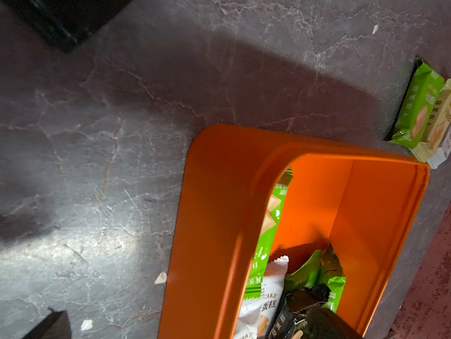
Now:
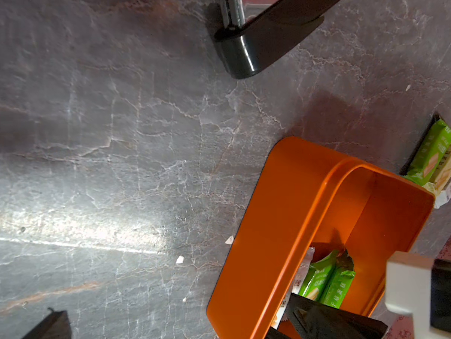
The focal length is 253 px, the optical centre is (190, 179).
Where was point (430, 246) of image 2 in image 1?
[433, 210]
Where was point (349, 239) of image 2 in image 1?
[332, 231]
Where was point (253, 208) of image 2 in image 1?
[180, 233]
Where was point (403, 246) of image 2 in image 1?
[398, 230]
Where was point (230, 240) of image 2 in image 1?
[162, 278]
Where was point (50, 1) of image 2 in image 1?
out of view
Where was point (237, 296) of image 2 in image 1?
out of view
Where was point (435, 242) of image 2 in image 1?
[438, 203]
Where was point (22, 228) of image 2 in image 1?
out of view
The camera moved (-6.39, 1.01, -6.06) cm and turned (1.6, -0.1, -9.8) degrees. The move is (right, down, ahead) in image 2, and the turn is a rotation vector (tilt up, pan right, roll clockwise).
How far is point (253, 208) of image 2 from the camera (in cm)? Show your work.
In image 1: (180, 233)
Lens distortion: small
Without the rotation = (180, 233) rotated by (-1.6, 0.1, 9.8) degrees = (171, 238)
Parallax in x = 171 - 253 = -82 px
Pixels from centre = 171 - 190 = -19 px
Depth = (focal length * move right - pixels from centre * move ahead) / parallax = (253 * (-6.39) - (-19) * (-6.06)) / (-82) = (-1616.67 - 115.14) / (-82) = -1731.81 / (-82) = 21.1 cm
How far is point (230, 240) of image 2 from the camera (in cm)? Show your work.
In image 1: (162, 278)
Lens distortion: small, but non-square pixels can throw off triangulation
Depth by eye ~ 22.4 cm
